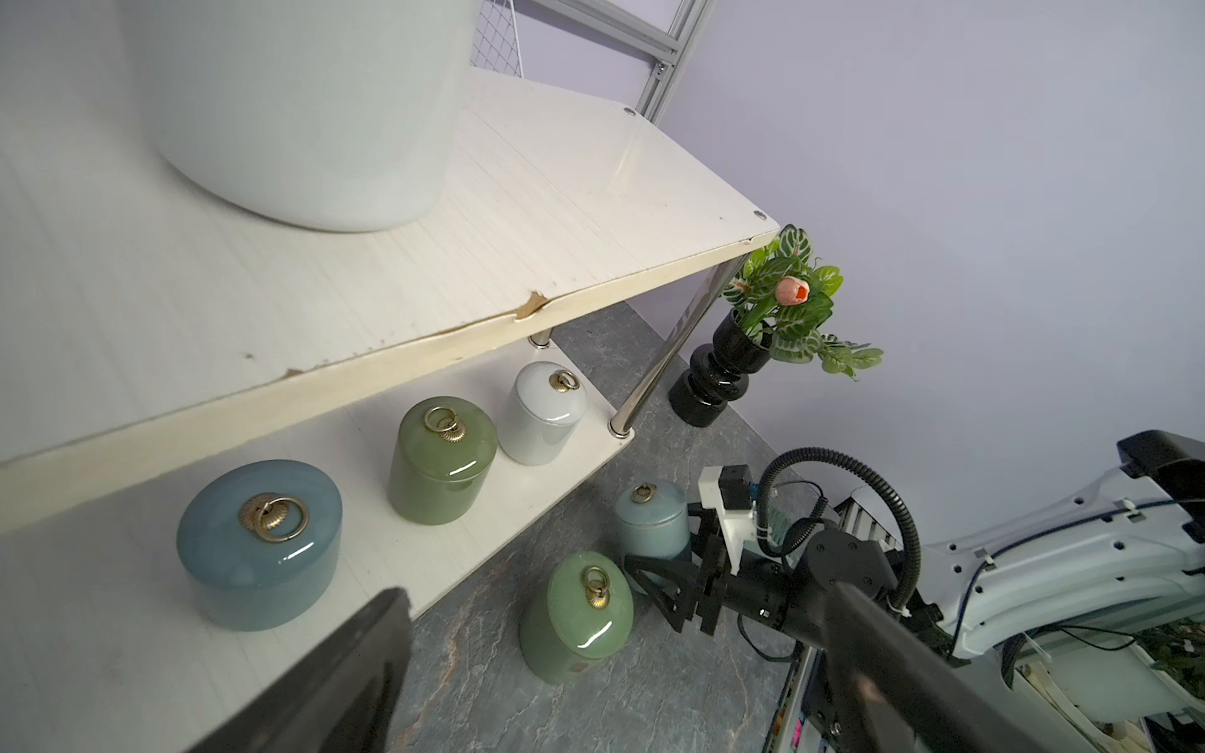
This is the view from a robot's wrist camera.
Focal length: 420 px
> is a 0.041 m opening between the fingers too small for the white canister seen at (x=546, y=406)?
yes
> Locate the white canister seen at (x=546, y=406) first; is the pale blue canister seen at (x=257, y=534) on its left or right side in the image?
left
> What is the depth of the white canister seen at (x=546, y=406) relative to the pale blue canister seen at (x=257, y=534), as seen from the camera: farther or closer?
farther
